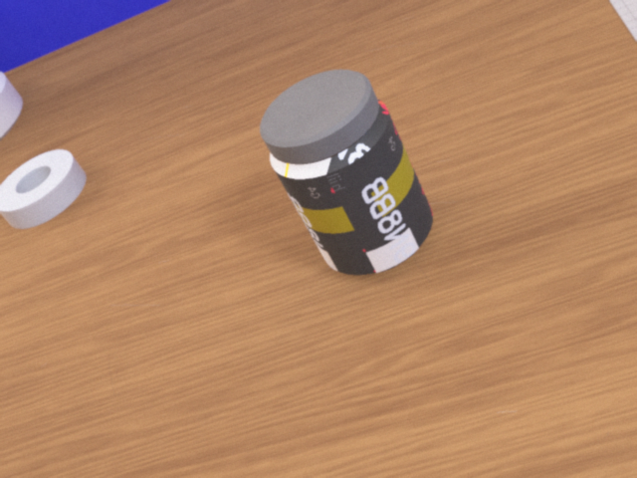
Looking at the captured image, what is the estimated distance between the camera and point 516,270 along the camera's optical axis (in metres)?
0.439

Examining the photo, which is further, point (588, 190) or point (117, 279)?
point (117, 279)

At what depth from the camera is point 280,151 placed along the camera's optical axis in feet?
1.415

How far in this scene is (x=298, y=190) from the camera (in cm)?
44.3

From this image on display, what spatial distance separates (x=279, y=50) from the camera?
72.1 cm

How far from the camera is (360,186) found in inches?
17.13

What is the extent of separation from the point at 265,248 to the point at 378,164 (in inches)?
4.94

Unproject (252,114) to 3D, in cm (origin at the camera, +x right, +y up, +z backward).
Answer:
(-4.9, 9.3, -66.3)

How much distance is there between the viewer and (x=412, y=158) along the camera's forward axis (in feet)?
1.774

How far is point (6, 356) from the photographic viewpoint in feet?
1.852

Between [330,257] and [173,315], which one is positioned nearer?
[330,257]

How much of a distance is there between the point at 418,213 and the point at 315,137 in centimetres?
7.9

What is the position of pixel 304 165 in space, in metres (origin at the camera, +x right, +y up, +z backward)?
(-0.007, 0.036, -0.433)

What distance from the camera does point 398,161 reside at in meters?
0.447

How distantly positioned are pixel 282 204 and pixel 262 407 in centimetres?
16.0

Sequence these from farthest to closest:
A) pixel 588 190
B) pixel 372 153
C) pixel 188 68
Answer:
pixel 188 68
pixel 588 190
pixel 372 153

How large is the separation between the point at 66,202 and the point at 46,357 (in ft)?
0.536
